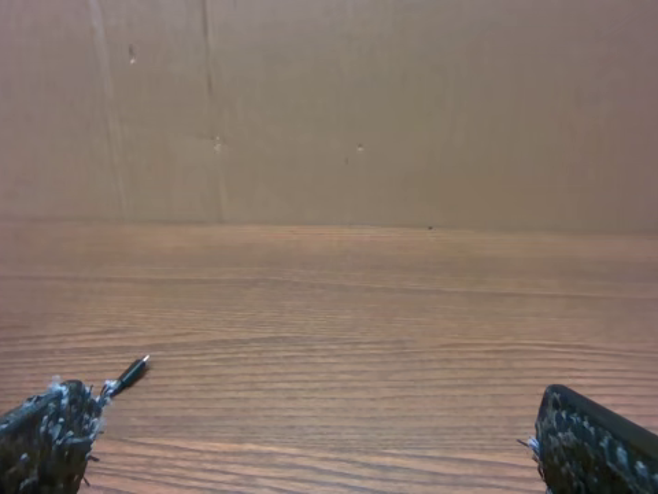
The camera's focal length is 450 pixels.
nearer the camera, the spot at pixel [399, 375] or the spot at pixel [479, 118] = The spot at pixel [399, 375].
the spot at pixel [555, 297] range from camera = 46.6 centimetres.
the spot at pixel [422, 404] depth value = 33.4 centimetres.
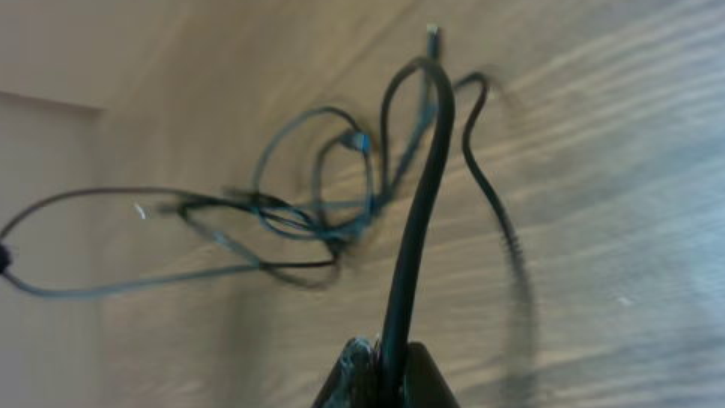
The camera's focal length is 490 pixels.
nearer the camera, the spot at pixel [138, 201] or the spot at pixel [680, 143] = The spot at pixel [680, 143].
the spot at pixel [137, 33] range from camera = 79.2 centimetres.
the spot at pixel [378, 140] depth value = 38.8 centimetres.
